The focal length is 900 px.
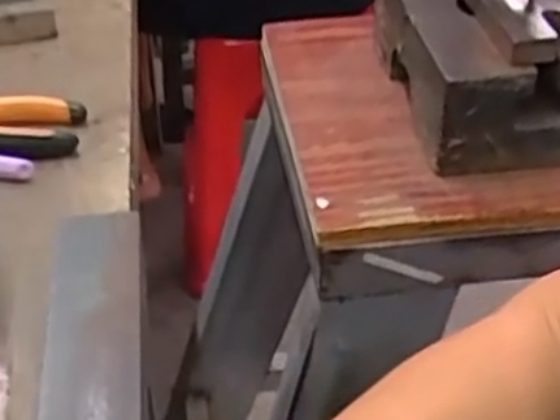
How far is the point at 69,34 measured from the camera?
0.73 meters

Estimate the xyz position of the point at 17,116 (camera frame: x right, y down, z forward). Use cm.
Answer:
(-18.1, -6.5, 61.5)

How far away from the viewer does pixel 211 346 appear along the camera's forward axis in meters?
1.07

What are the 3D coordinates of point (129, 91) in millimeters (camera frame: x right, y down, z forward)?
(-114, -89, 675)

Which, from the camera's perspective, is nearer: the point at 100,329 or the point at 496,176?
the point at 100,329

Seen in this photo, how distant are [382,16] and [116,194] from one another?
12.19 inches

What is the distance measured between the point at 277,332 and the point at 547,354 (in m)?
0.72

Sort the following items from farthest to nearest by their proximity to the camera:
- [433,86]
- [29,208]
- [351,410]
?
[433,86] > [29,208] > [351,410]

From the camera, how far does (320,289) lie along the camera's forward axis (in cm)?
62.0

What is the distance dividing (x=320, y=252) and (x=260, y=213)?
0.35 metres

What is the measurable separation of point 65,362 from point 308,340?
0.770 ft

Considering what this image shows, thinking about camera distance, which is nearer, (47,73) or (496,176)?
(496,176)

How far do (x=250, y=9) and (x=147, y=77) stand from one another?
0.34 metres

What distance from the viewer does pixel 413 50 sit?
0.66m

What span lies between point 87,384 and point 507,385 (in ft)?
0.66

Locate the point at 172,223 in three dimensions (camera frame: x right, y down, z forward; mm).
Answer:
(-175, 21, 1460)

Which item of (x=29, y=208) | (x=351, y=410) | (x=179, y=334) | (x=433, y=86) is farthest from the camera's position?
(x=179, y=334)

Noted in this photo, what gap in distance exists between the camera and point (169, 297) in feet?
4.71

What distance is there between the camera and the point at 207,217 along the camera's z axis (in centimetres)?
145.0

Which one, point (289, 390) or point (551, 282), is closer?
point (551, 282)

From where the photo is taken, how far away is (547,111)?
61.4 centimetres

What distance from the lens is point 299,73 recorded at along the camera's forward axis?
0.75m

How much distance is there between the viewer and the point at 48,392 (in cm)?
44.1
